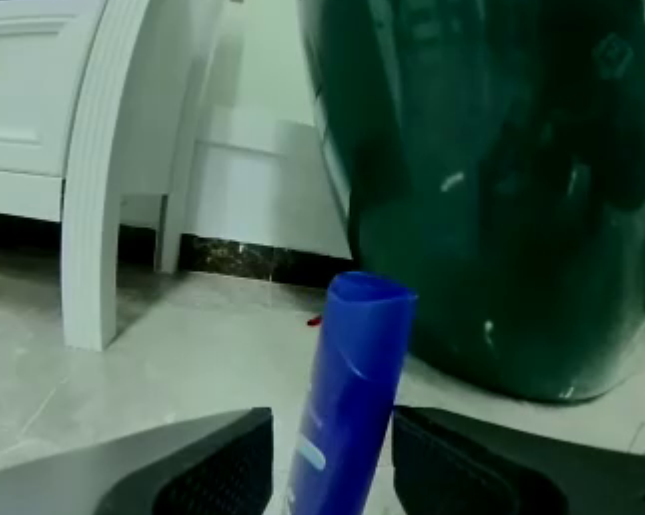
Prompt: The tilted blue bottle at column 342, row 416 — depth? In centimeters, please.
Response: 8.5 cm.

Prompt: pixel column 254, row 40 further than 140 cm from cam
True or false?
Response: False.

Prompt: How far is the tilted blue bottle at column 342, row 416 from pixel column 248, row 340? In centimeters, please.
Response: 40.5 cm.

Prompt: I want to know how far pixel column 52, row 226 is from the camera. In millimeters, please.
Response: 701 mm.

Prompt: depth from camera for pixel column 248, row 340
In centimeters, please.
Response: 46.2 cm.

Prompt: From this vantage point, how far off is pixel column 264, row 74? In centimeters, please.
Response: 86.3 cm.

